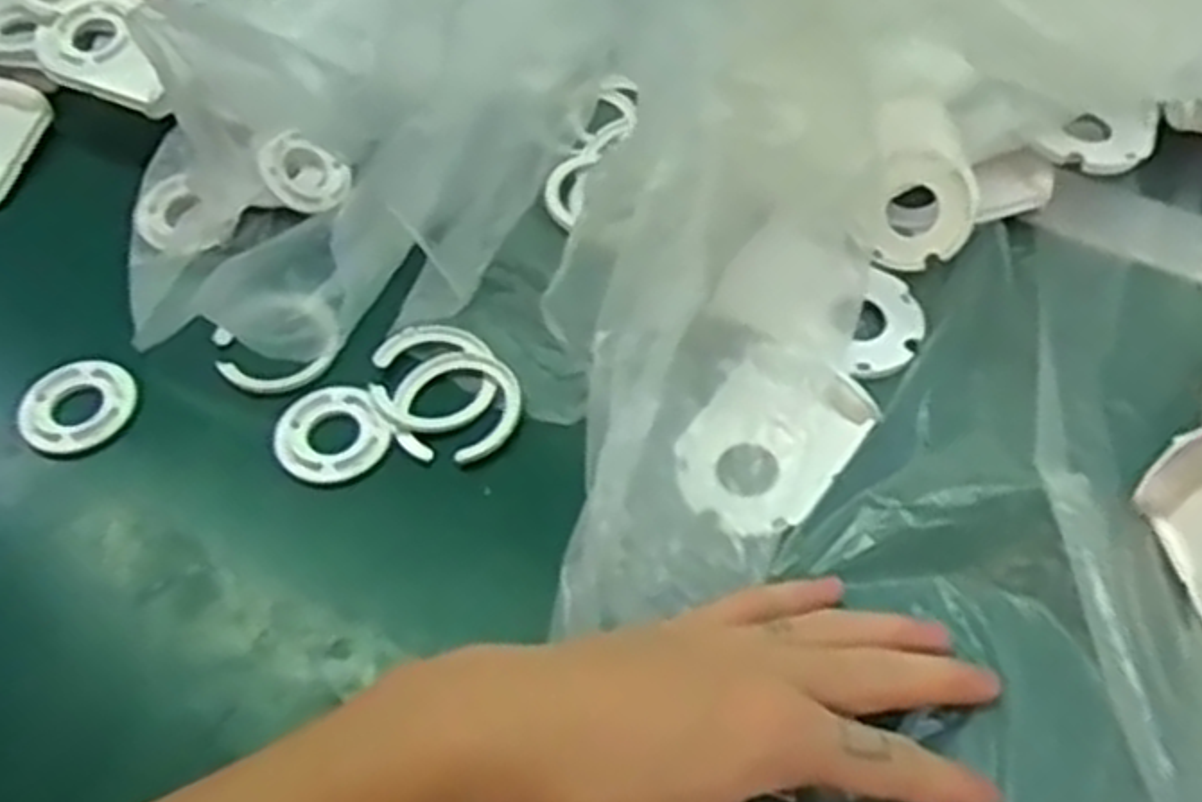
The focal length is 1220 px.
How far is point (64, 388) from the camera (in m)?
0.492
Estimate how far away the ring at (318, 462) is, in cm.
48.3
